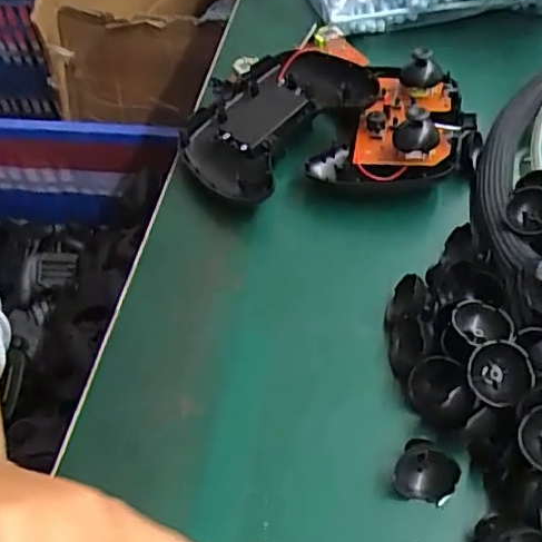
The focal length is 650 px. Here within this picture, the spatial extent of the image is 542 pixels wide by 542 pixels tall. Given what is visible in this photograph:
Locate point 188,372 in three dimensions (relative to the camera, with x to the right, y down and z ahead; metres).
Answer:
(-0.041, 0.051, 0.325)

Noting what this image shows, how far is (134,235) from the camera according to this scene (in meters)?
0.895

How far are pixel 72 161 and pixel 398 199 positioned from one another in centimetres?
82.0

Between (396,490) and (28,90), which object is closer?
(396,490)

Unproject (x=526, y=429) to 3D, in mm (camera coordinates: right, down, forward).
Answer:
(105, 65, 270)

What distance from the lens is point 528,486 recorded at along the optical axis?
26.2 cm

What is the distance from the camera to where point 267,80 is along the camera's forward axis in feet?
1.436

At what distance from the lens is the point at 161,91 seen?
1.136 metres

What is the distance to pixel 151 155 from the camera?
3.333 ft

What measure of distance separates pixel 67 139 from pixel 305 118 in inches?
29.53

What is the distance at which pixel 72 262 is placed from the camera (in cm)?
105.4

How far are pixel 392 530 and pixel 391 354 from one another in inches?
3.27

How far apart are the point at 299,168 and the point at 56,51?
0.894 meters

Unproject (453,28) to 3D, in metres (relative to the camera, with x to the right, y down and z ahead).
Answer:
(0.146, -0.194, 0.516)

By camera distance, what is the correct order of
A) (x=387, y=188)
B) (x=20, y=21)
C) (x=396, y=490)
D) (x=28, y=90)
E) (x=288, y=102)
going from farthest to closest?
(x=28, y=90) → (x=20, y=21) → (x=288, y=102) → (x=387, y=188) → (x=396, y=490)

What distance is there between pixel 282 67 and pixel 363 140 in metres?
0.085

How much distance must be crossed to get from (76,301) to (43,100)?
81.5 cm

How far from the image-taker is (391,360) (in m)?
0.319

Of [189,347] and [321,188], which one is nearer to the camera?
[189,347]

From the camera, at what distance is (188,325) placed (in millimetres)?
348

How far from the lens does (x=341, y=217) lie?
1.268 feet

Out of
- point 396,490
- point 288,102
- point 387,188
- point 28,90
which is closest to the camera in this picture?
point 396,490

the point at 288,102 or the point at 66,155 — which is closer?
the point at 288,102
